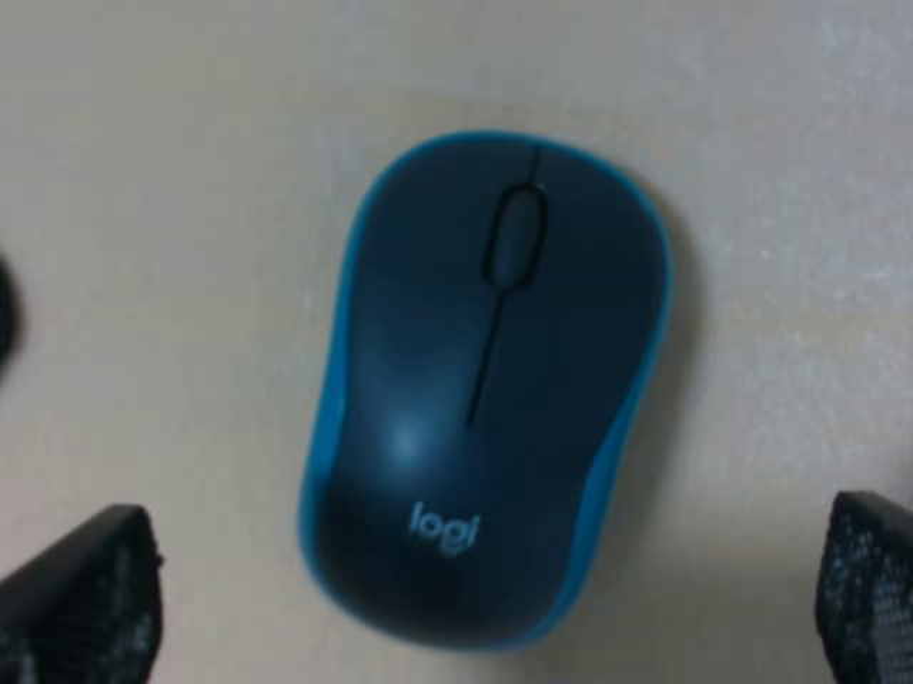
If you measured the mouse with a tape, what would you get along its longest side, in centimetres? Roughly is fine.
Approx. 10 cm
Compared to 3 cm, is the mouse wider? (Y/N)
Y
